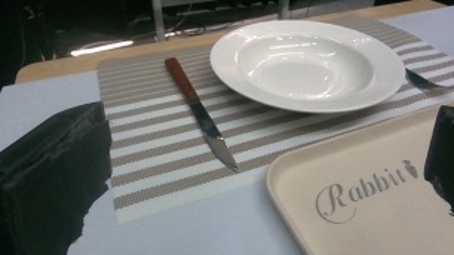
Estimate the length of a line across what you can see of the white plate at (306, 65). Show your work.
Actual size: about 20.5 cm
Edges: (212, 66), (402, 66)
Size in pixels = 402 - 212 = 190 px
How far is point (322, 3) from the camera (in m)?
2.543
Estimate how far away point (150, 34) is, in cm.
199.1
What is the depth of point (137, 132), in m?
0.311
